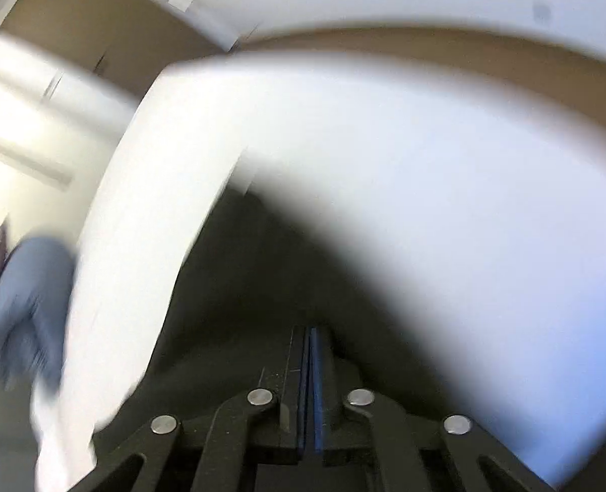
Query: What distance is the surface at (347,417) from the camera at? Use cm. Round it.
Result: 7 cm
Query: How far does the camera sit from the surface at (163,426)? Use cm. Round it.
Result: 6 cm
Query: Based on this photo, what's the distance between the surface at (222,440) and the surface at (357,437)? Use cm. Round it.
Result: 3 cm
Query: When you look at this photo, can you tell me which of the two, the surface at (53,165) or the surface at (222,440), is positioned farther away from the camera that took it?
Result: the surface at (53,165)
